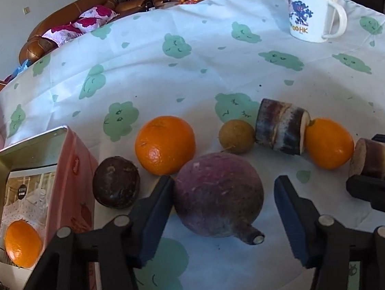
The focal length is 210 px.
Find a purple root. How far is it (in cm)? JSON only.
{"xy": [218, 194], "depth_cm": 9.4}
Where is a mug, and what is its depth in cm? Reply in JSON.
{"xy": [314, 12], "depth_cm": 27.4}
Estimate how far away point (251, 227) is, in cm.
8.7
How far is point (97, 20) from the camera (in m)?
2.005
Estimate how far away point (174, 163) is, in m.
0.143
